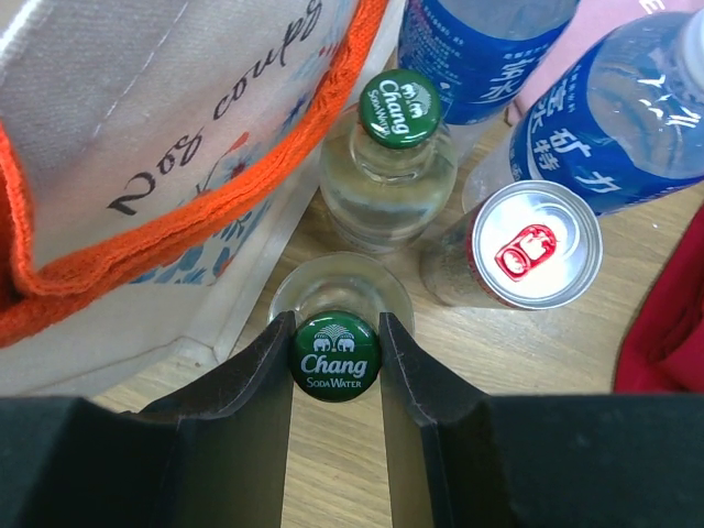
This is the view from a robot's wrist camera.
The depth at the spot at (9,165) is 6 cm.
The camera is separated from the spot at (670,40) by 12 cm.
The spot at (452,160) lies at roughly 19 cm from the camera.
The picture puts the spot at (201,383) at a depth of 8 cm.
